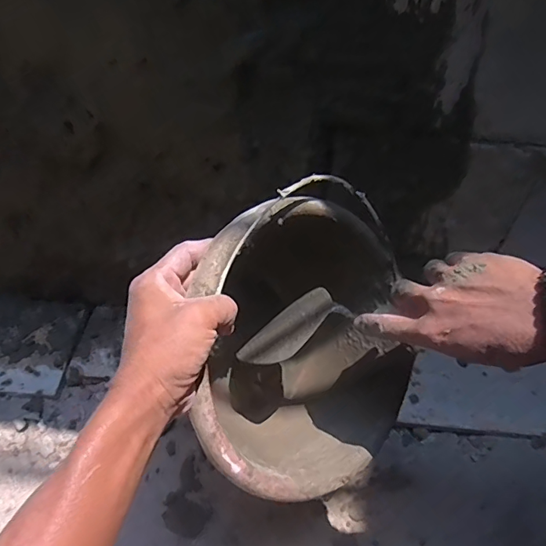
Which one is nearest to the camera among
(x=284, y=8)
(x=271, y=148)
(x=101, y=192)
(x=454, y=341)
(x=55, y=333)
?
(x=454, y=341)

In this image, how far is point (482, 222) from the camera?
2.087 feet

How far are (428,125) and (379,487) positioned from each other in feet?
1.608

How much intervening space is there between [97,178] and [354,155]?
1.166ft

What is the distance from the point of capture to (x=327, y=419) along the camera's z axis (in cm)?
46.2

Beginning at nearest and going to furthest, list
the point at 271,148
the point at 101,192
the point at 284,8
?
the point at 284,8 < the point at 271,148 < the point at 101,192

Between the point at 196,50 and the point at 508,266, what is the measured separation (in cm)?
38.3

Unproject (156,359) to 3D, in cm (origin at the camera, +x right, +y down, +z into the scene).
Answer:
(-7.2, 5.4, 27.9)

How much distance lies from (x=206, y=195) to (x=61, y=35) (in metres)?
0.250

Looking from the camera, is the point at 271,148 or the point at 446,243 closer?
the point at 271,148

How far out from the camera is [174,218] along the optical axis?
680 millimetres

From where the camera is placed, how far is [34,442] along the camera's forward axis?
0.675m

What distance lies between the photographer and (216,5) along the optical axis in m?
0.455

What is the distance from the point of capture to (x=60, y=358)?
29.77 inches

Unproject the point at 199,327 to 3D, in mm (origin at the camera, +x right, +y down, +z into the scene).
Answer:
(-47, 35, 289)

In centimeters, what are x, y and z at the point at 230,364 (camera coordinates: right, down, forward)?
(-4.8, 10.4, 51.4)

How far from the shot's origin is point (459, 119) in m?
0.531

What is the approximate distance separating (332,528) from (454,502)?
17.5 centimetres

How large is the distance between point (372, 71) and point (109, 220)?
42.9 cm

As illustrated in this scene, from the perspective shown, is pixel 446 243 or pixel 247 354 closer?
pixel 247 354

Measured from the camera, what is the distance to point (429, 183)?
0.604 m

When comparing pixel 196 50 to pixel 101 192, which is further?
pixel 101 192

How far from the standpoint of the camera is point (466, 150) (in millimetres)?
560
